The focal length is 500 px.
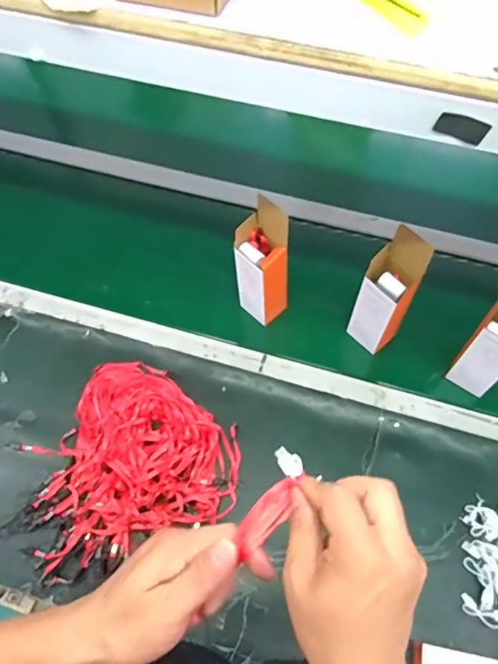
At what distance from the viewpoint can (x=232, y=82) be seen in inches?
16.23

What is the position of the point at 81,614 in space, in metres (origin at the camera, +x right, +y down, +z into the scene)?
(-0.109, 0.185, 0.328)

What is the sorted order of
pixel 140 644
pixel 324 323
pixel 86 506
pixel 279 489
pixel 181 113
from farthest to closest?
pixel 181 113, pixel 324 323, pixel 86 506, pixel 279 489, pixel 140 644

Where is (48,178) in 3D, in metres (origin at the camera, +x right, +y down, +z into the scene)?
(-0.431, -0.331, 1.099)

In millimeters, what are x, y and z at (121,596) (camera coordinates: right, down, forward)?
(-82, 172, 325)

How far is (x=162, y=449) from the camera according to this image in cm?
73.6

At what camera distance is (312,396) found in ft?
2.647

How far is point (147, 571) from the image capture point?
329mm

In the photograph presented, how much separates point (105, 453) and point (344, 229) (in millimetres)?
591

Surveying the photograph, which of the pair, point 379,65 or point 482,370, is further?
point 482,370

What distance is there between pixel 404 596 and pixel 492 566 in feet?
1.541

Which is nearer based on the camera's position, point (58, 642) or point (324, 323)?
point (58, 642)

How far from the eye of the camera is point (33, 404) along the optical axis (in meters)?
0.840

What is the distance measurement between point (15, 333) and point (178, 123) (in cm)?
87.6

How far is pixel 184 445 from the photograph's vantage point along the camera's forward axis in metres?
0.758

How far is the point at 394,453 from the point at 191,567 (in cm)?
51.1

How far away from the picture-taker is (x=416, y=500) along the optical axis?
0.730 metres

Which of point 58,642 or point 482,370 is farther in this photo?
point 482,370

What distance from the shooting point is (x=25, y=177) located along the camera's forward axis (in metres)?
1.095

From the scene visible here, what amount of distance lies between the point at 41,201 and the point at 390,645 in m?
1.082

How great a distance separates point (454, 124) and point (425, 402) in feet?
1.694

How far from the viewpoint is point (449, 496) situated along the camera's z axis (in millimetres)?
731

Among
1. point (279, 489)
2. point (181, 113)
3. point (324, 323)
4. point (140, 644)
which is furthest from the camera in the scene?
point (181, 113)
